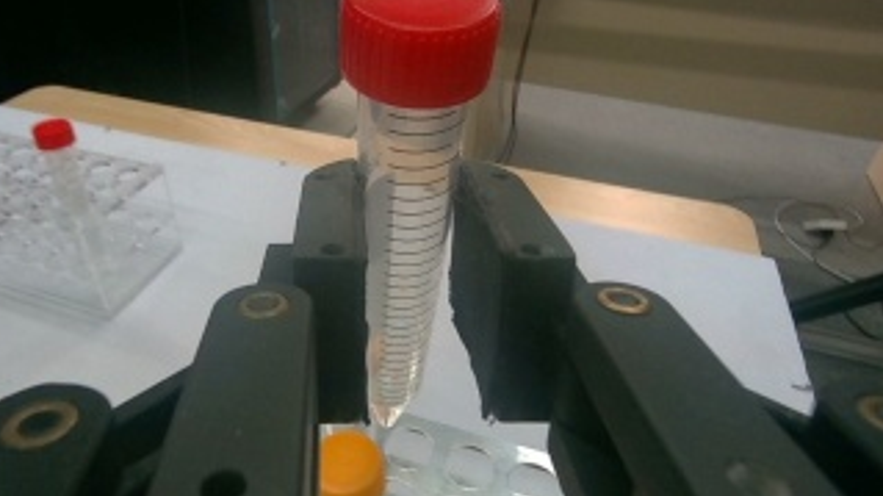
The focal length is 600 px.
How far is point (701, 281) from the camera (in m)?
0.42
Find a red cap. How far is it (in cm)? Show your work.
Pixel: (419, 9)
Opposite edges: (341, 34), (496, 34)
Apparent span = 496 − 341 = 155 px
Actual span ≈ 1.8 cm
Depth = focal length × actual span ÷ apparent span = 600 × 1.8 ÷ 155 = 7.0 cm
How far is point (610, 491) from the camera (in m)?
0.07
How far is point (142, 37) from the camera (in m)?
1.51
